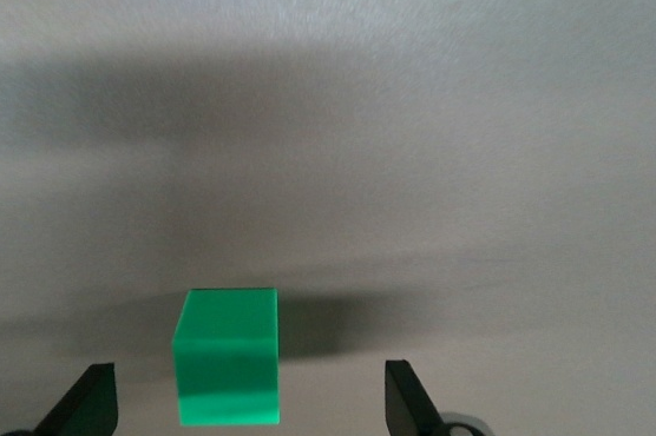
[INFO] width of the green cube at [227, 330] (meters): 0.03
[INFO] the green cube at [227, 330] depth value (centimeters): 15
